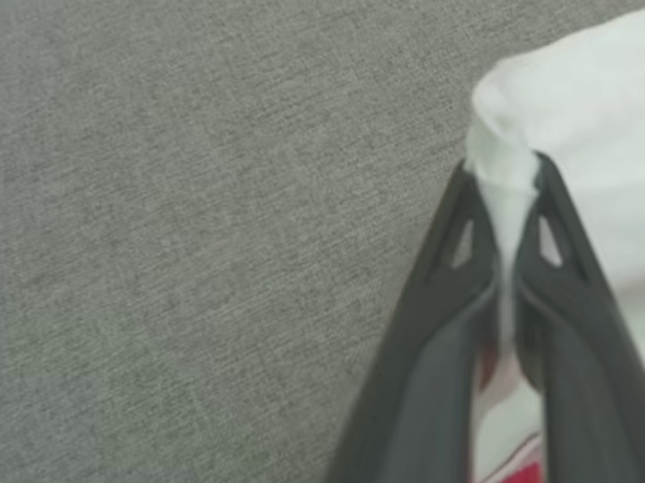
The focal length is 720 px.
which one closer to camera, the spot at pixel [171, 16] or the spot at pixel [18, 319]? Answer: The spot at pixel [18, 319] is in front.
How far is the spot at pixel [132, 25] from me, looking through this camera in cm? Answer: It's 23.5 cm away.
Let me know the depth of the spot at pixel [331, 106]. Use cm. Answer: It's about 20.7 cm away.
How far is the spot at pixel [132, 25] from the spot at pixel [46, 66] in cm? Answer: My estimate is 2.8 cm.
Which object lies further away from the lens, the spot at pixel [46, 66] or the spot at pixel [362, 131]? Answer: The spot at pixel [46, 66], by depth.
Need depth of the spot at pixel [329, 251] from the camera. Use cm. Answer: Maybe 19.1 cm.
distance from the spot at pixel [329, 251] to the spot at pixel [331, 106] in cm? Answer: ~4.4 cm
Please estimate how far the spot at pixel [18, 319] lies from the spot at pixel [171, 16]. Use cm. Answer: 10.0 cm or so.
